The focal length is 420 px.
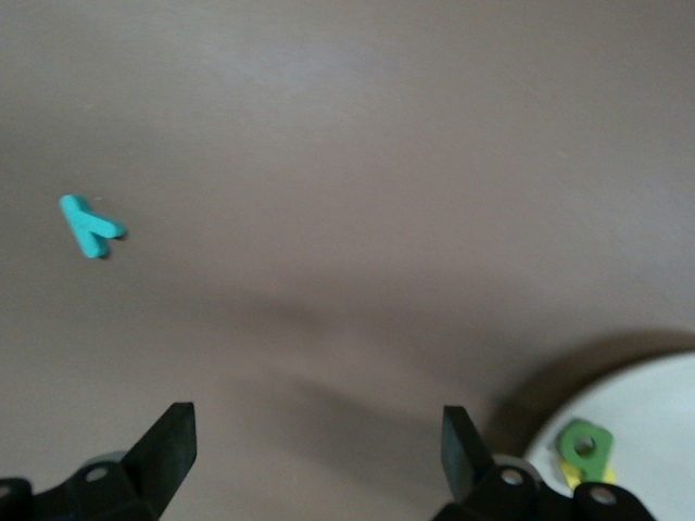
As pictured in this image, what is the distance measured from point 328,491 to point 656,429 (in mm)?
186

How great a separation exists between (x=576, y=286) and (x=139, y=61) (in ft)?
0.832

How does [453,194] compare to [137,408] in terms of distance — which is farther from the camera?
[137,408]

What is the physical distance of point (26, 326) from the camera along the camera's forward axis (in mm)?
241

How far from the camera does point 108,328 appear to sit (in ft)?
0.783

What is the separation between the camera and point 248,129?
0.706 feet

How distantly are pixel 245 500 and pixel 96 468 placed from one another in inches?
6.78

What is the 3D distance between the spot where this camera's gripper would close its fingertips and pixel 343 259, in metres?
0.086

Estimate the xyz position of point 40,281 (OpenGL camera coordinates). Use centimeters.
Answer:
(-17.6, -1.1, -23.6)

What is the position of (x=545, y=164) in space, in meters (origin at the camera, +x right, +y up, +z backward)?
(0.098, 0.049, -0.210)

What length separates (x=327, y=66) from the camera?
0.682 ft

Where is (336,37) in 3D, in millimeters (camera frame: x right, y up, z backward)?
(-7, 111, -205)

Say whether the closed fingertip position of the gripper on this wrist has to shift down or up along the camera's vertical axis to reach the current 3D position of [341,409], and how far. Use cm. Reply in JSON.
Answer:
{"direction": "down", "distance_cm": 2.4}

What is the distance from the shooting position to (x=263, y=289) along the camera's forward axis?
9.03 inches

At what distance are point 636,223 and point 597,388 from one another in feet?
0.282

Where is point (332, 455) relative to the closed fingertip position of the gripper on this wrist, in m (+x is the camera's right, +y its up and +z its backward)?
(0.001, -0.053, -0.081)

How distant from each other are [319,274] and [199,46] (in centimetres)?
13.1

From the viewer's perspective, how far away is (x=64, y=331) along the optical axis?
241 millimetres

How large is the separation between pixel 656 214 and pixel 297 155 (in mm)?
185

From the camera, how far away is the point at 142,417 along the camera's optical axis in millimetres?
248

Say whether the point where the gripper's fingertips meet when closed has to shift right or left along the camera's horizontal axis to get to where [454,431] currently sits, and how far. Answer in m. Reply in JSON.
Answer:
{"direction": "right", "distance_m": 0.043}

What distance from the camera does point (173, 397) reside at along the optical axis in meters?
0.244

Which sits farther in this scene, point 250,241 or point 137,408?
point 137,408

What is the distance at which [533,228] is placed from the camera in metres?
0.216
